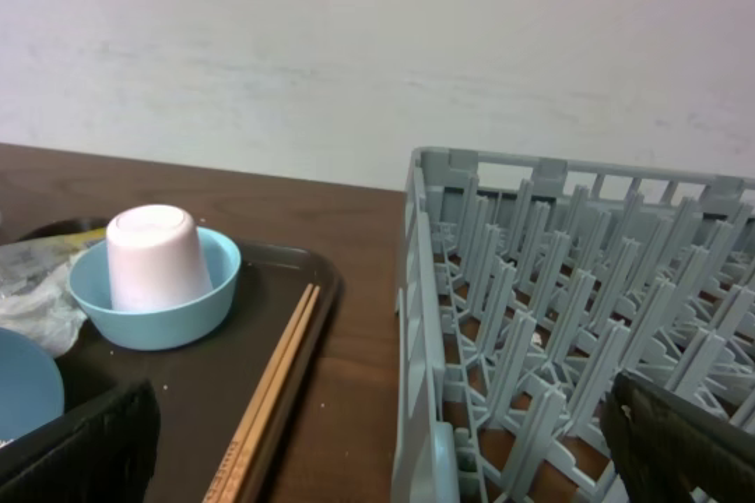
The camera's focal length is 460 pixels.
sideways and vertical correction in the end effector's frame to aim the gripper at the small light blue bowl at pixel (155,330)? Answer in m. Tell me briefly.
Shift 0.150 m left and 0.107 m down.
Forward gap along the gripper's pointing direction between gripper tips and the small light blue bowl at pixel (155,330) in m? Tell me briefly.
Estimated 0.185 m.
